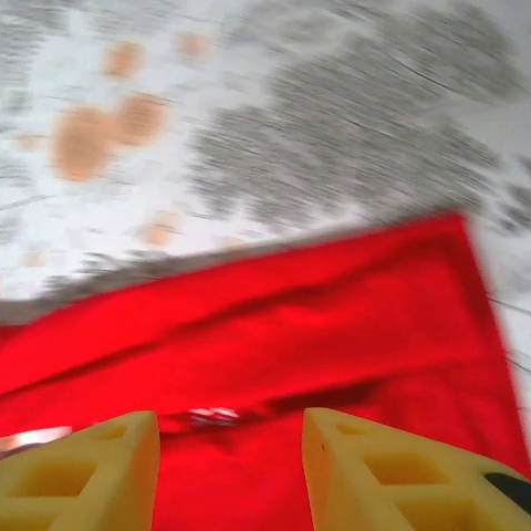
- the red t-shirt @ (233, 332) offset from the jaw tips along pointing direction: 110mm.
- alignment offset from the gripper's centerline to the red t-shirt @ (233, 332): Right by 4mm, down by 49mm.
